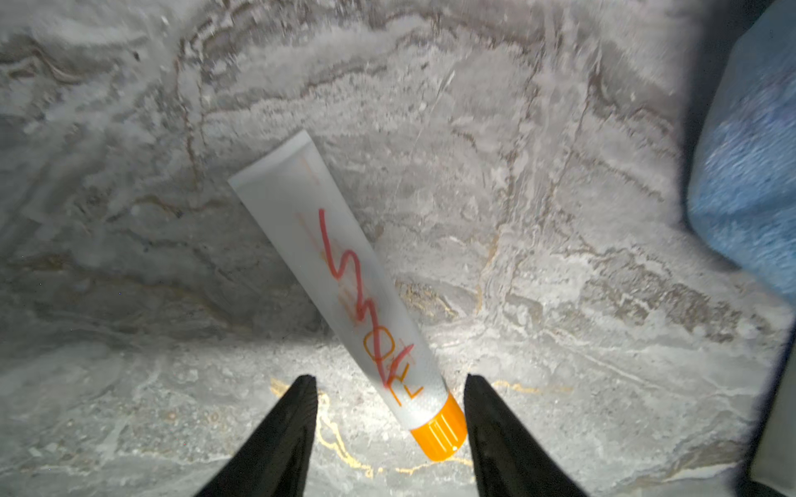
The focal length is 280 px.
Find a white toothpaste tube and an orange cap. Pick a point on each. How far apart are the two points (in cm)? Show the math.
White toothpaste tube: at (286, 189), depth ~ 16.0 cm
Orange cap: at (440, 435), depth ~ 14.3 cm
Offset across the image ~ 14.9 cm
Depth offset = 16.0 - 14.3 = 1.7 cm
Total distance = sqrt(offset across the image**2 + depth offset**2) = sqrt(14.9**2 + 1.7**2) = 15.0 cm
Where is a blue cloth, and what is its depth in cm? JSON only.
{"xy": [722, 185], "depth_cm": 16.8}
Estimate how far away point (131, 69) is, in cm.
15.5
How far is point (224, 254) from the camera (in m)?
0.155
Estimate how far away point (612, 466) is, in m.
0.174
